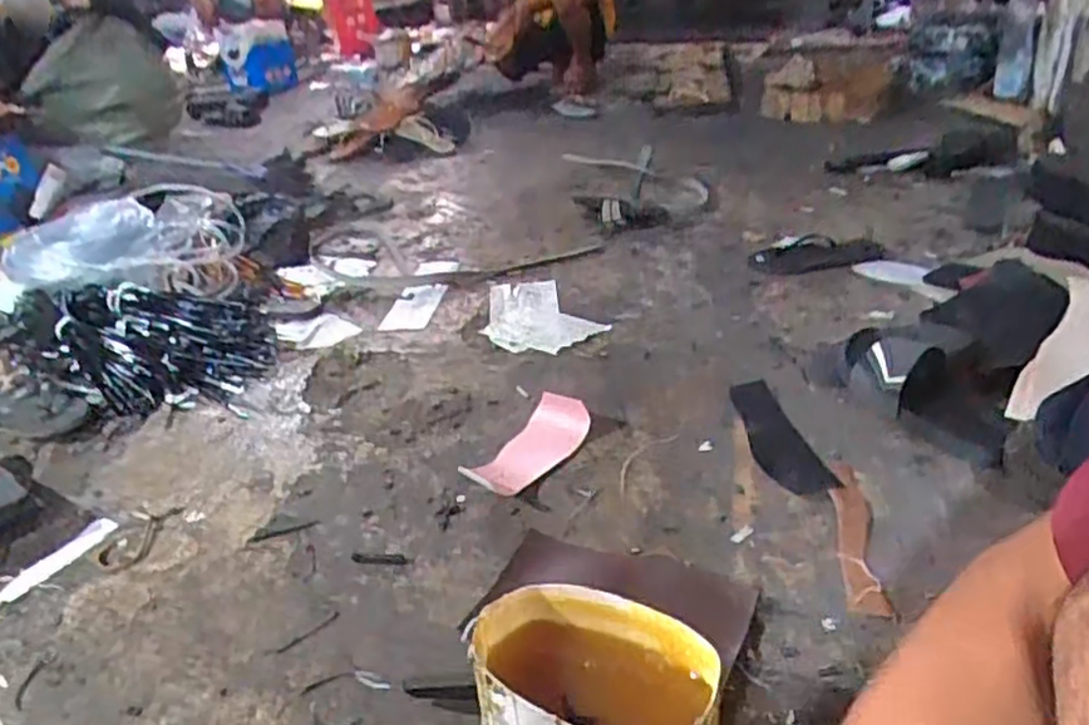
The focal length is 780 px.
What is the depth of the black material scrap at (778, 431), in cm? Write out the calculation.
Endpoints: (733, 385), (816, 495)
Physical size ≈ 18.4 cm
Size in the image = √((816 − 733)² + (495 − 385)²) = 138 px
Depth = focal length × physical size / size in the image = 780 × 18.4 / 138 = 104.0 cm
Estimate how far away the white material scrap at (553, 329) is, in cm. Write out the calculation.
Endpoints: (487, 322), (611, 328)
Physical size ≈ 22.3 cm
Size in the image = √((611 − 487)² + (328 − 322)²) = 124 px
Depth = focal length × physical size / size in the image = 780 × 22.3 / 124 = 140.3 cm
